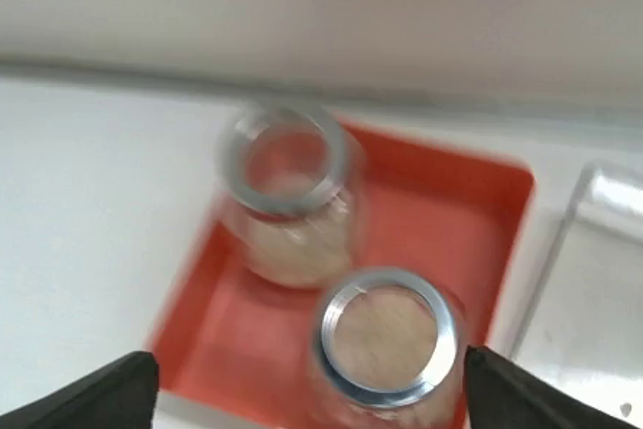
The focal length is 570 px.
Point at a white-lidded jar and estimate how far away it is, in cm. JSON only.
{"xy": [289, 153], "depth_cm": 31.0}
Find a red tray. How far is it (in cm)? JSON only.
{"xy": [447, 210], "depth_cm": 39.7}
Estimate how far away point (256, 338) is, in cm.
38.5
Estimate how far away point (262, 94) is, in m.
0.457
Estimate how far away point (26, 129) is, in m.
0.468
